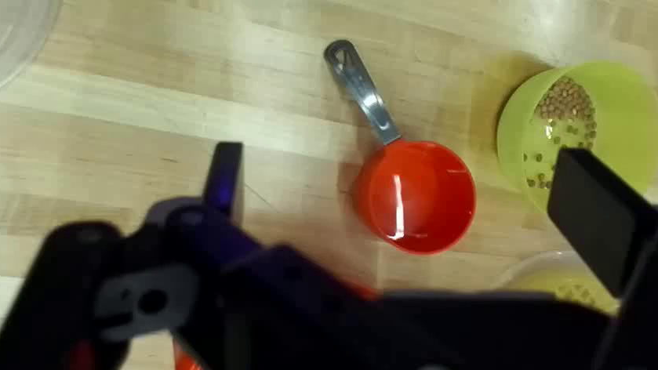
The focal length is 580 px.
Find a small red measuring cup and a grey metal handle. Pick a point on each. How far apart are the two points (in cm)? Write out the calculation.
Small red measuring cup: pixel (416, 191), depth ≈ 40.8 cm
Grey metal handle: pixel (343, 58), depth ≈ 38.7 cm
Difference in the image plane ≈ 10.7 cm
Depth difference = 40.8 − 38.7 = 2.1 cm
Distance = √(difference in the image plane² + depth difference²) = √(10.7² + 2.1²) = 10.9 cm
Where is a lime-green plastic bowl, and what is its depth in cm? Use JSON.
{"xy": [625, 101], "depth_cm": 42.4}
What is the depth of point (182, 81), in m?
0.363
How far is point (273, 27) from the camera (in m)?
0.375
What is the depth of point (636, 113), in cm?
42.2
